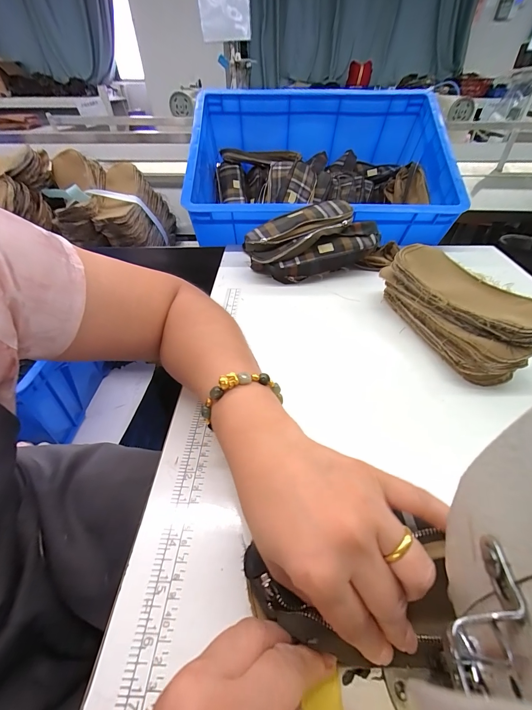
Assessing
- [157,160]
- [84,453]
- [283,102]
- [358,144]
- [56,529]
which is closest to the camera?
[56,529]

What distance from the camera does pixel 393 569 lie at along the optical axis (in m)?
0.150

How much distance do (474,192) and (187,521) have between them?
3.470 feet

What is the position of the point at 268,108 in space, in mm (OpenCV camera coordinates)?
(6, -553, 664)

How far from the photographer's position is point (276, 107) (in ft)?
2.162

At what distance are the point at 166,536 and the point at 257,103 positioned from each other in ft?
2.704

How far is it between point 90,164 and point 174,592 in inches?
29.36

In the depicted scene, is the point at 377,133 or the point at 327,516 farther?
the point at 377,133

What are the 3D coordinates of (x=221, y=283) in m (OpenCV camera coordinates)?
(-0.072, -0.117, 0.488)

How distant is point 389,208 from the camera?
0.524 metres

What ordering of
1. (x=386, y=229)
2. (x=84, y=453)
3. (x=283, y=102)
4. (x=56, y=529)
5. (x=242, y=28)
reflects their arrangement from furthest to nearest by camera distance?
(x=242, y=28) > (x=283, y=102) > (x=386, y=229) > (x=84, y=453) > (x=56, y=529)

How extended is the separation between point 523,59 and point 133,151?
5.617ft

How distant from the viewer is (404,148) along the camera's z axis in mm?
722

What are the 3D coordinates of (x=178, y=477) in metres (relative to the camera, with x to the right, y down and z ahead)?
(-0.075, 0.106, 0.253)

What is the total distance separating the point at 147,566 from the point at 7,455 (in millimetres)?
138

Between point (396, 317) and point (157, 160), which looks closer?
point (396, 317)

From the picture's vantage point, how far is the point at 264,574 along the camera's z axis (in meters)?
0.193

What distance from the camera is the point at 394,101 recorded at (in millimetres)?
636

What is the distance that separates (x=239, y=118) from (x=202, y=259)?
1.177 ft

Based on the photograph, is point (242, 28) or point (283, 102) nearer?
point (283, 102)

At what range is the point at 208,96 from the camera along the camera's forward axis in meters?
0.652

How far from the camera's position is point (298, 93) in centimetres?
64.0

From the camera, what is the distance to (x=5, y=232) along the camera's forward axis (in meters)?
0.200
